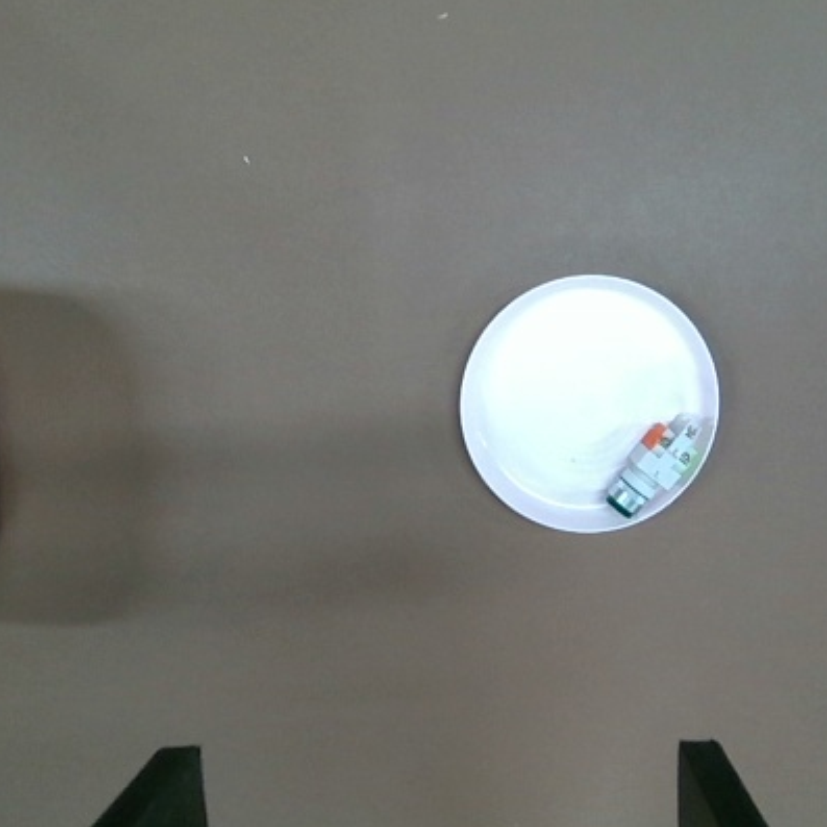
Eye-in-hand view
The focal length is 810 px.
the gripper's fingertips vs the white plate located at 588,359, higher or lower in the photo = Lower
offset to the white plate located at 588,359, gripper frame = Right: 8.3 cm; up: 8.7 cm; forward: 43.2 cm
